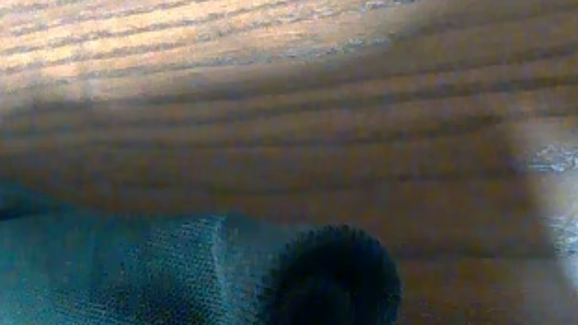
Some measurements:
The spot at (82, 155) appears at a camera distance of 18.3 cm.
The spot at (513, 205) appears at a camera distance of 12.6 cm.
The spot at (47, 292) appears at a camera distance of 15.3 cm.
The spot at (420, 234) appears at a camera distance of 13.7 cm.
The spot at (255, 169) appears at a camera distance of 15.4 cm.
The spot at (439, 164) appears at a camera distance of 13.2 cm.
